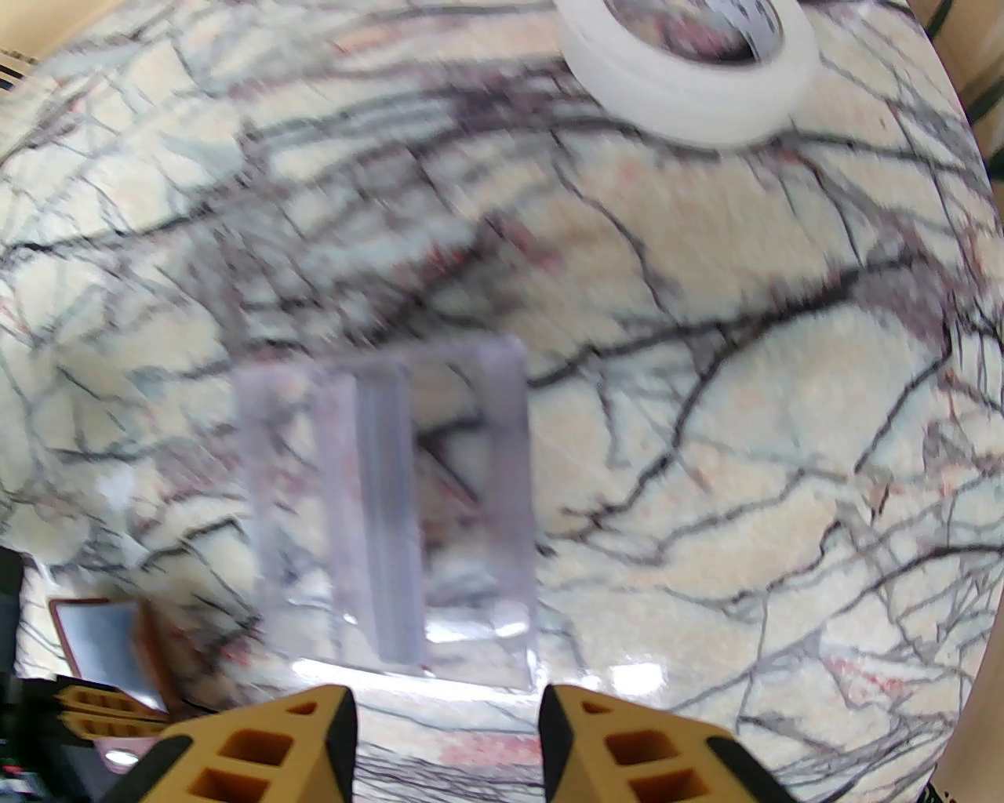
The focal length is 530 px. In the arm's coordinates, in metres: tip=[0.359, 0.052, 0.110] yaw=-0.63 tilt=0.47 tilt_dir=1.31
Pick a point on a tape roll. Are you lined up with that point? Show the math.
Tape roll: at (691, 78)
Going straight down, the gripper lands at: (512, 520)
Offset right in the image ≈ 0.073 m
Offset up in the image ≈ 0.165 m
Image right, in the arm's axes = (cos(yaw), sin(yaw)) = (cos(-0.63), sin(-0.63)) = (0.808, -0.589)
Image up, in the arm's axes = (-sin(yaw), cos(yaw)) = (0.589, 0.808)
Move = offset right * image right + offset up * image up = 0.073 * (0.808, -0.589) + 0.165 * (0.589, 0.808) = (0.156, 0.090) m
Goal = tip + move = (0.359, 0.052) + (0.156, 0.090) = (0.515, 0.142) m
Length of the move = sqrt(0.156^2 + 0.090^2) = 0.180 m
Lined up (within 0.02 m)? 0.180 >= 0.02, so no
